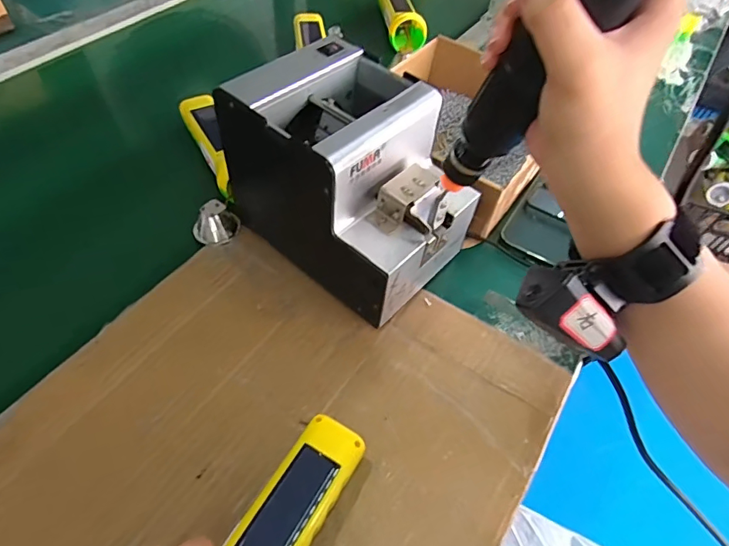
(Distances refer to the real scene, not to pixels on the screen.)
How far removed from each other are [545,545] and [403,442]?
157 mm

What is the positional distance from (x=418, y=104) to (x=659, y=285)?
0.209 metres

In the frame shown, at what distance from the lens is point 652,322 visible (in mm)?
289

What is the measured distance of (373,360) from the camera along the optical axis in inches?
14.88

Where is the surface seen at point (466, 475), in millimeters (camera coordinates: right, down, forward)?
(73, 146, 331)

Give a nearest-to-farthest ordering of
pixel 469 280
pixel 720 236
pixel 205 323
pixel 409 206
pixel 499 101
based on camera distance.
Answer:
pixel 499 101, pixel 409 206, pixel 205 323, pixel 469 280, pixel 720 236

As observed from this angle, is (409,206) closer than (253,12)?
Yes

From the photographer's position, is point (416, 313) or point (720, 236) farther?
point (720, 236)

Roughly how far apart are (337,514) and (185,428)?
0.127 meters

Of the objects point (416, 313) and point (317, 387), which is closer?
point (317, 387)

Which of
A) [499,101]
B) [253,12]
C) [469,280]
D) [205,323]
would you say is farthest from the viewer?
[253,12]

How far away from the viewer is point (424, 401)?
36.0 centimetres

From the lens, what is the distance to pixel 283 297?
40.9 cm

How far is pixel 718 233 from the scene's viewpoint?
1.062 meters

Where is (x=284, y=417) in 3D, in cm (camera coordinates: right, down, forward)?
(-6.0, 10.8, 34.7)

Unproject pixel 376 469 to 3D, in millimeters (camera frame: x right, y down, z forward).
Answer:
(9, 141, 329)

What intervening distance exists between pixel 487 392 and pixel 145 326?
0.942 ft

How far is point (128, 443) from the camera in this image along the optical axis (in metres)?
0.332

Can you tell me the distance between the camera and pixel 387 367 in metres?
0.375

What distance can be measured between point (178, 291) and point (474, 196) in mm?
270

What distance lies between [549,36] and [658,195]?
4.38 inches

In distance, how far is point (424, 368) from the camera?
1.239 ft

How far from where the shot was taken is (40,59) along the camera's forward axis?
2.063 ft
